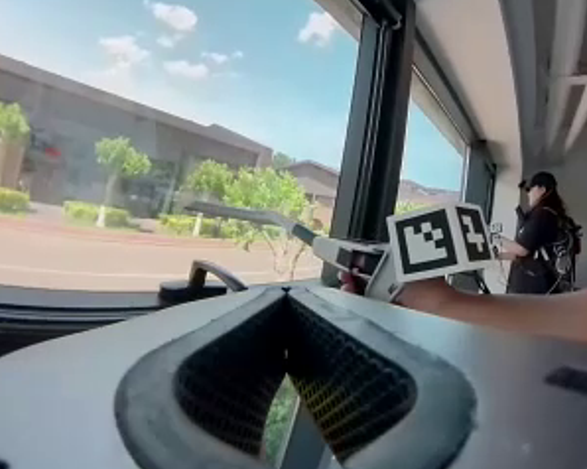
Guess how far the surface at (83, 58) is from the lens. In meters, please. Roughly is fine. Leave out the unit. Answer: 0.29
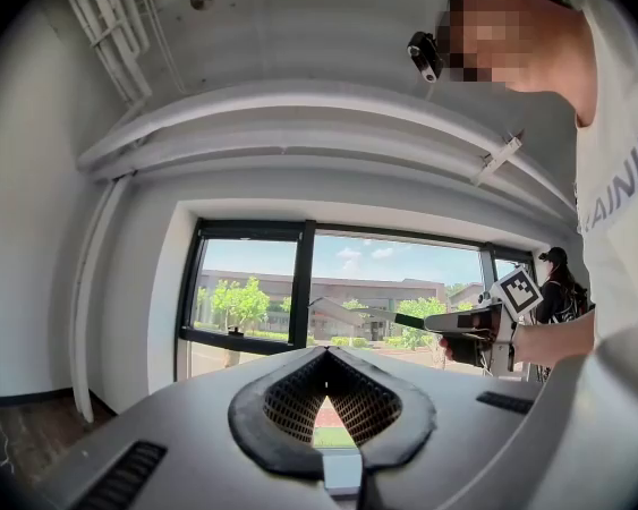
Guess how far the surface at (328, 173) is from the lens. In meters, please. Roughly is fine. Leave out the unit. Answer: 1.10
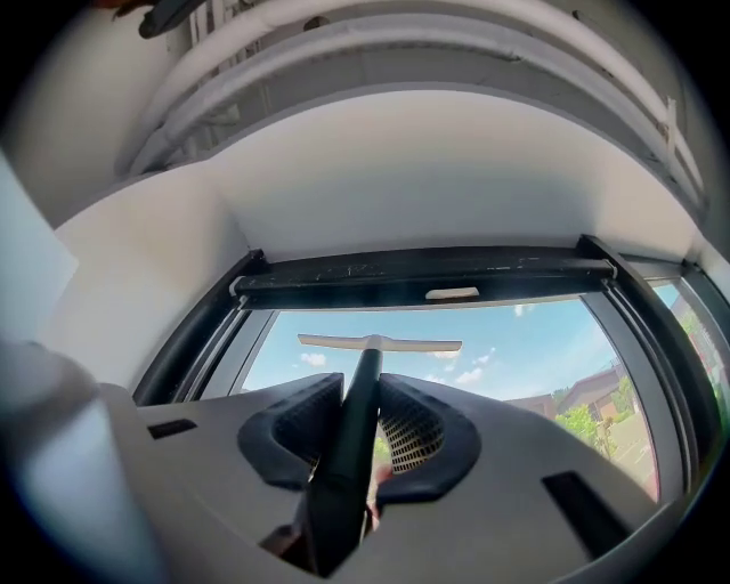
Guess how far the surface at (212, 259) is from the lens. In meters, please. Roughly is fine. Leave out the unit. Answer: 0.31
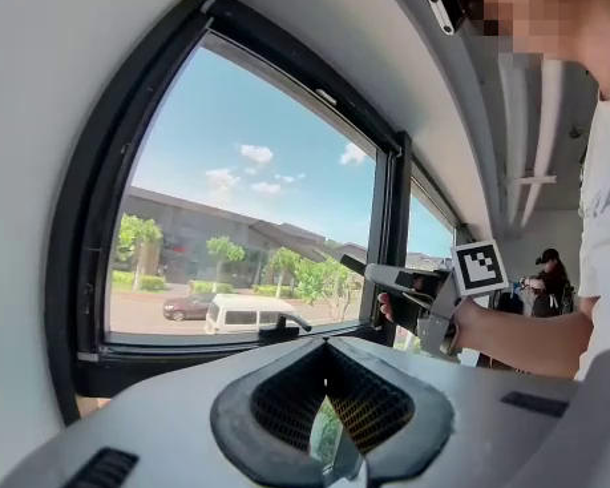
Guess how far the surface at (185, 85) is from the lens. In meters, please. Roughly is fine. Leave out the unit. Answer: 0.36
